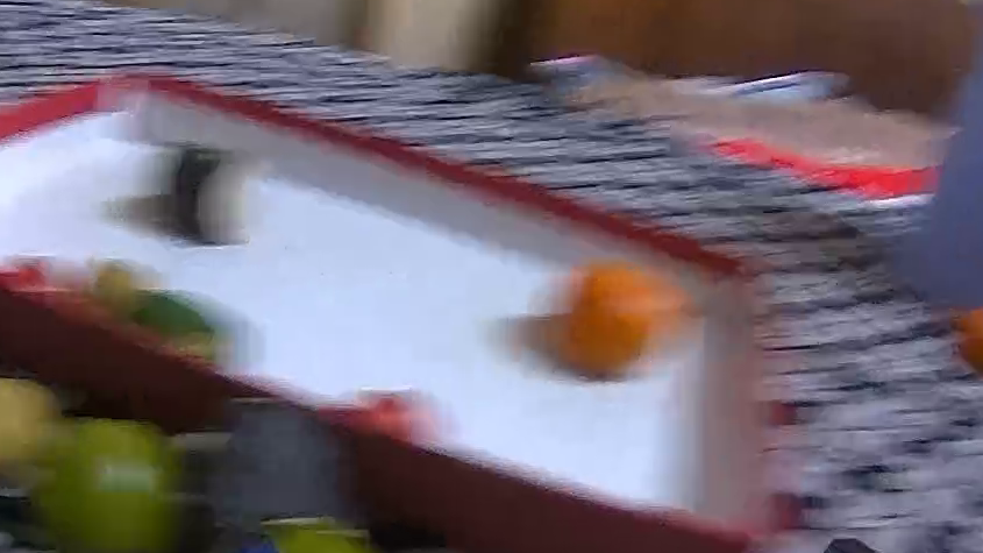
Given a maximum jaw aperture of 3.6 inches, is the small orange at pixel [619, 316] narrow enough to be grasped between the jaws? yes
For the small orange at pixel [619, 316] to reach the green fruit at pixel [108, 504], which depth direction relative to the camera is needed: farther or closer? closer
If the robot picked up the green fruit at pixel [108, 504], would it need to carry it left or right to reach the small orange at pixel [619, 316]? right
Toward the green fruit at pixel [108, 504] in the image: is the small orange at pixel [619, 316] moved up or down? down
